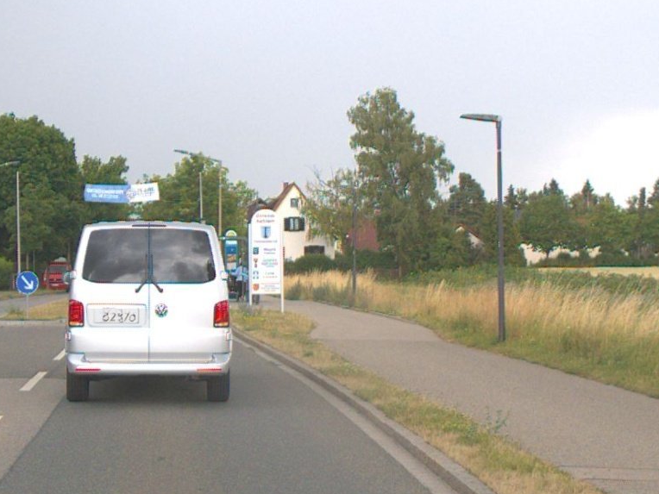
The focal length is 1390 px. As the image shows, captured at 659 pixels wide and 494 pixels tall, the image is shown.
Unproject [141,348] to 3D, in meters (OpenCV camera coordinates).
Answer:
(-1.99, 1.03, 14.68)

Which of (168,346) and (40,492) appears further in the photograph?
(168,346)

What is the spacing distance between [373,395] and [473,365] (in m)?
6.50

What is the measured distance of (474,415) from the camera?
13957mm

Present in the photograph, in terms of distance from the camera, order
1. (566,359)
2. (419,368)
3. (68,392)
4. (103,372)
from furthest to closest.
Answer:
(566,359)
(419,368)
(68,392)
(103,372)

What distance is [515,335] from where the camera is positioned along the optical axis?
2612cm

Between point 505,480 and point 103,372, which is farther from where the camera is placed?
point 103,372

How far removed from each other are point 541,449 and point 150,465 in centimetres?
322

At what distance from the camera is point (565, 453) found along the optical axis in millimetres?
11395

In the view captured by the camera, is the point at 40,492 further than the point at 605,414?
No

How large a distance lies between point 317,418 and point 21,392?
4373mm

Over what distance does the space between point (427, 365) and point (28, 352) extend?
7467 mm

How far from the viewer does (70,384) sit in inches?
705

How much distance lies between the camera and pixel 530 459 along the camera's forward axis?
10.6 metres

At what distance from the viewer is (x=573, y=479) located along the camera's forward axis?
31.4ft

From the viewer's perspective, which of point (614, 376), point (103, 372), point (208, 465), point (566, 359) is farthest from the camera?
point (566, 359)

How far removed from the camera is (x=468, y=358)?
77.1ft

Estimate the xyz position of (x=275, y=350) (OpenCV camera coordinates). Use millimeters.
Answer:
(-952, 1727, 24351)

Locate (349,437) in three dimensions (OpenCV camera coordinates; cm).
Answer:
(18, 163, 1256)

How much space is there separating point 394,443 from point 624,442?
195 cm

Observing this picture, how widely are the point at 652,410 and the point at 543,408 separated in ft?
3.70

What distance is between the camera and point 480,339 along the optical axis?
2695 centimetres

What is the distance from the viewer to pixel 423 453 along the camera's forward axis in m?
11.3
